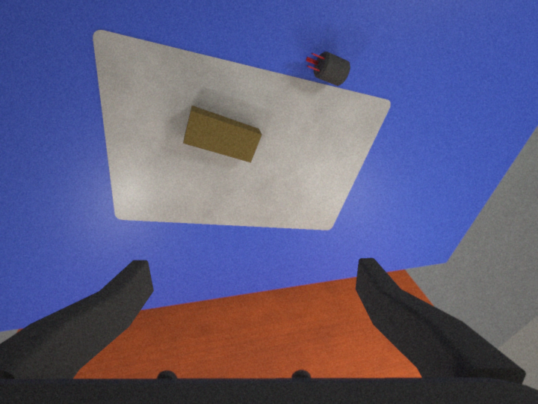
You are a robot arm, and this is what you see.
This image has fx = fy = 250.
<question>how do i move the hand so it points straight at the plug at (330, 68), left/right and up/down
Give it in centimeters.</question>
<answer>right 7.6, then up 13.1</answer>
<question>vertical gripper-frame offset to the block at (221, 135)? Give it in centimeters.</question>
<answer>up 5.9</answer>
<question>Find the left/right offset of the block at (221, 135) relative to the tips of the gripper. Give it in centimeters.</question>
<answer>left 5.1</answer>
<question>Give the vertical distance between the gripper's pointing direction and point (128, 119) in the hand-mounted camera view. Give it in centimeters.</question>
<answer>up 7.8</answer>
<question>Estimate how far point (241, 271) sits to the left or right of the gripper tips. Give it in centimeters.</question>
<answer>left 4.8</answer>
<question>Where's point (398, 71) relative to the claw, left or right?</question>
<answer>right</answer>
